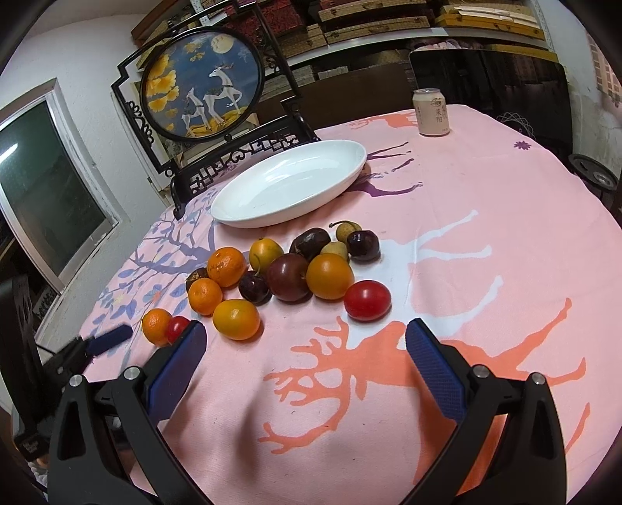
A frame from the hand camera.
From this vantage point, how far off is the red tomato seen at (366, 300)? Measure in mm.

Roughly 155 millimeters.

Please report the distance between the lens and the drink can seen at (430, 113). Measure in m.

I'd estimate 0.337 meters.

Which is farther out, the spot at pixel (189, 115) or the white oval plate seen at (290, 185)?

My answer is the spot at pixel (189, 115).

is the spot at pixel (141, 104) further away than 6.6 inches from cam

yes

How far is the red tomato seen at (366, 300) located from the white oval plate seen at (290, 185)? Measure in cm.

It comes to 28.0 centimeters.

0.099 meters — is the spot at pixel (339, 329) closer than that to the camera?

no

